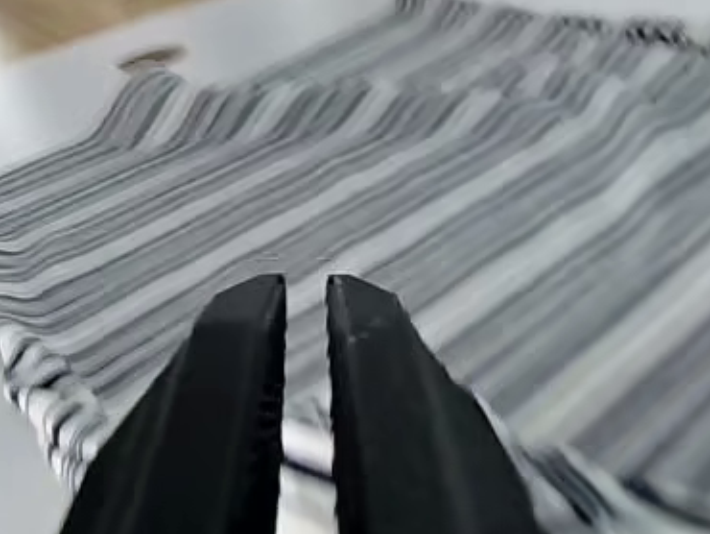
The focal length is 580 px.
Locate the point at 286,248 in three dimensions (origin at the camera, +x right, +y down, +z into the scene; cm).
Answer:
(-2.5, -0.7, 20.6)

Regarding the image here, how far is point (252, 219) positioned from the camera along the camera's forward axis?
0.222 metres

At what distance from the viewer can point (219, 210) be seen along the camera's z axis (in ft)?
0.758

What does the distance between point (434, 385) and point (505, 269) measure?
0.389 feet

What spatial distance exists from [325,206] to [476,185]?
57mm

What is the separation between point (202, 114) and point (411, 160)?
11.5 centimetres

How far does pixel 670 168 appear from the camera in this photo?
0.681 feet

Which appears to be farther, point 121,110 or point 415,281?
point 121,110

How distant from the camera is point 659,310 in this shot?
156mm

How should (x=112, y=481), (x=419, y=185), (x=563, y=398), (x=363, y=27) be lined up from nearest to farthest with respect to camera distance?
1. (x=112, y=481)
2. (x=563, y=398)
3. (x=419, y=185)
4. (x=363, y=27)

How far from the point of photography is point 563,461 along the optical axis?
12.5 cm

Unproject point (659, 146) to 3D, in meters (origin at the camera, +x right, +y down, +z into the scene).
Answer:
(0.111, -0.044, 0.220)

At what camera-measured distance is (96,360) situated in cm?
17.1

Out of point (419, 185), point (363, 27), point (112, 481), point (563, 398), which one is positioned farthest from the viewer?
point (363, 27)

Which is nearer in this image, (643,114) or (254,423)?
(254,423)

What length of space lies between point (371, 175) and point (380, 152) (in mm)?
17

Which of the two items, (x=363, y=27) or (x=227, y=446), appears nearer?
(x=227, y=446)

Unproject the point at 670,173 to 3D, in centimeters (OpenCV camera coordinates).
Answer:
(10.8, -3.2, 20.6)

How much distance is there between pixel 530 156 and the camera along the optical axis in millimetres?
227

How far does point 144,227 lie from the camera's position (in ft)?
0.744

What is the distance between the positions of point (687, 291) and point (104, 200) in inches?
8.61

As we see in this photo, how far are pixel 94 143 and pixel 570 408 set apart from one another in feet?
0.853

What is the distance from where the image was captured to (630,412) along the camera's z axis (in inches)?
5.23
